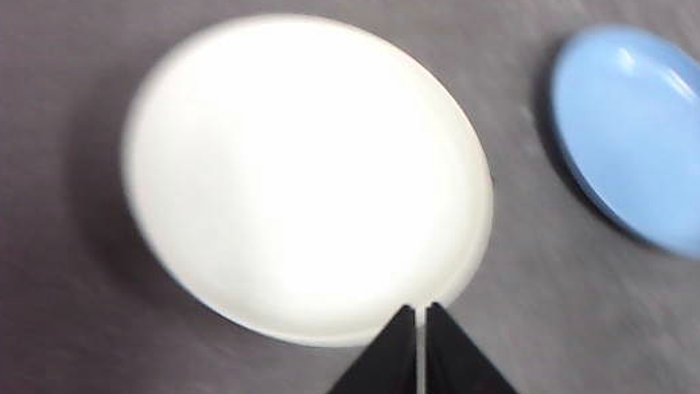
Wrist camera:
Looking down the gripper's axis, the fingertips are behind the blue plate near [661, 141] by 15 inches.
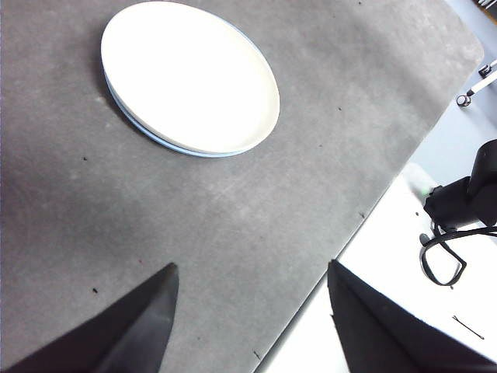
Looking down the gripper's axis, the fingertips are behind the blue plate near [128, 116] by 10 inches.
